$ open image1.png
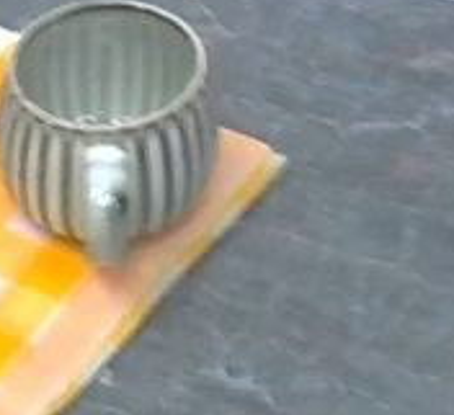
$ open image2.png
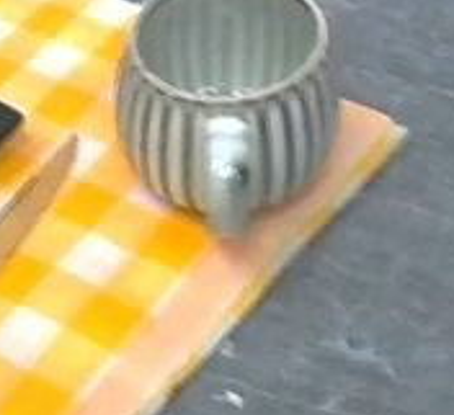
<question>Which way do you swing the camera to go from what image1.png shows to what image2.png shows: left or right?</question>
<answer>left</answer>
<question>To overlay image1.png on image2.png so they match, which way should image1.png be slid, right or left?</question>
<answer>right</answer>
